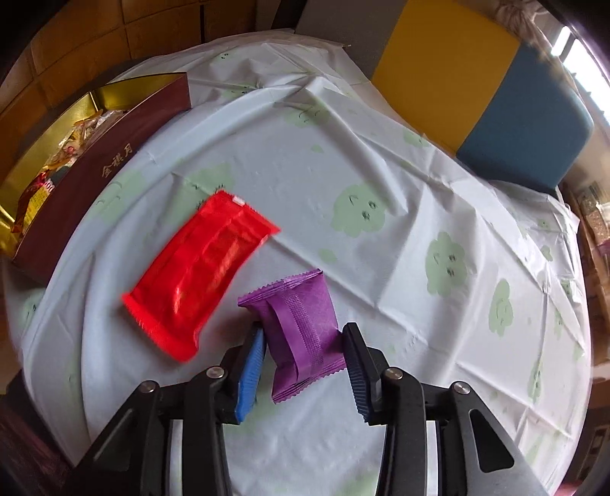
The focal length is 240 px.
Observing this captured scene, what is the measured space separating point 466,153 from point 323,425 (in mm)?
840

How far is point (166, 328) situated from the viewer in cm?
12.2

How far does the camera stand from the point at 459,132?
541 millimetres

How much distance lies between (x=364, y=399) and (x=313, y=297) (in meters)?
0.059

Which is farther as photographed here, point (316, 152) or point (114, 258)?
point (316, 152)

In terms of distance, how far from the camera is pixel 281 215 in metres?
0.176

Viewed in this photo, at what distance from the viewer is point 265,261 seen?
0.524 feet

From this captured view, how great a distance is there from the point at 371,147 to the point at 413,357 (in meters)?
0.208

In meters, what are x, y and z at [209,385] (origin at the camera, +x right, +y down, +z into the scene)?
(-0.032, 0.041, 0.069)

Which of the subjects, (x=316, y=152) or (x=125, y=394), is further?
(x=316, y=152)

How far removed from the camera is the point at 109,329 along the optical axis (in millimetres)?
120

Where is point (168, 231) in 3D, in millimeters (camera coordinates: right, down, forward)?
(-102, -27, 155)

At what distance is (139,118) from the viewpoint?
15.4 cm

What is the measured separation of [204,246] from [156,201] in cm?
7.5

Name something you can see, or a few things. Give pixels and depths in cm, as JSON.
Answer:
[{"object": "long red pack", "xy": [201, 275], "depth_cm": 13.5}, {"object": "white cloth", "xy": [381, 152], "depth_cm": 22.3}, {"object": "small purple pack", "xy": [300, 332], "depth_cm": 10.9}]

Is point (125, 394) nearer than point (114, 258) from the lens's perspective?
Yes

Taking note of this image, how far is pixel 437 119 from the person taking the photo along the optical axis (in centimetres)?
56.0

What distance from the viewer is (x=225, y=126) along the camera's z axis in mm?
213
